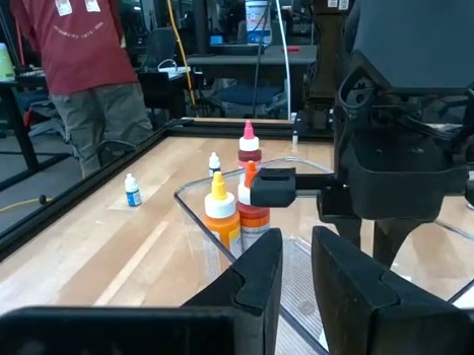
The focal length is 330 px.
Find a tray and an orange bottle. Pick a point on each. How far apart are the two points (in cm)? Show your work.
Tray: at (463, 279), depth ≈ 34.1 cm
Orange bottle: at (221, 216), depth ≈ 30.1 cm
Offset in the image plane ≈ 25.6 cm
Depth offset = 34.1 - 30.1 = 4.0 cm
Total distance = √(offset in the image plane² + depth offset²) = √(25.6² + 4.0²) = 25.9 cm
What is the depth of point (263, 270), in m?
0.073
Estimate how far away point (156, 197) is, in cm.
51.1
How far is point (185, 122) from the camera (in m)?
0.852
